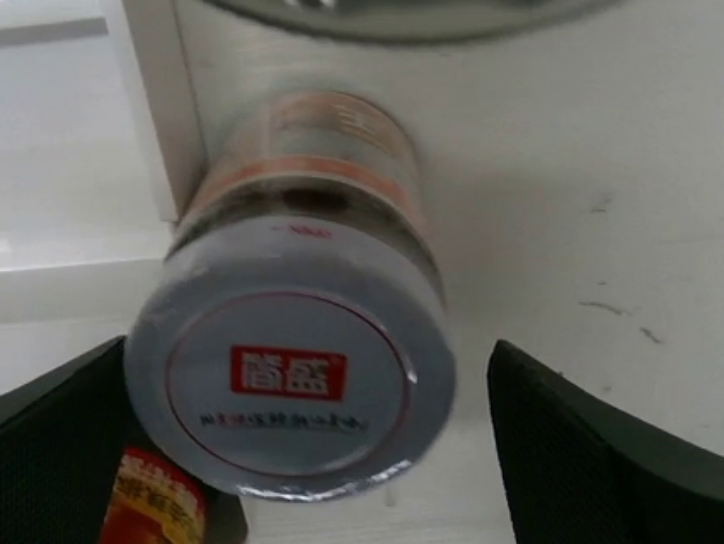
measured fingertip distance to the labelled silver lid located at (x=292, y=369): 30mm
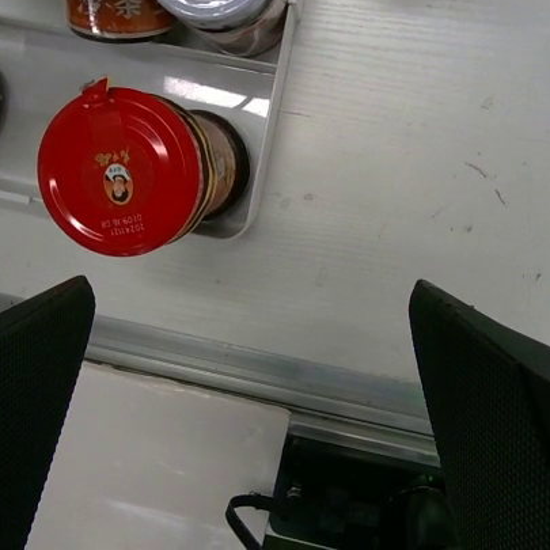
measured fingertip distance to the red cap located at (x=118, y=170): 81mm
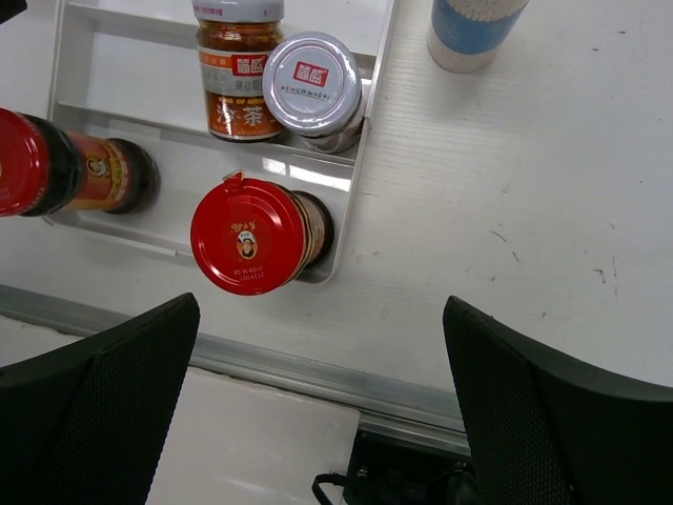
measured fingertip distance to the red-capped jar located at (x=55, y=170): 213mm
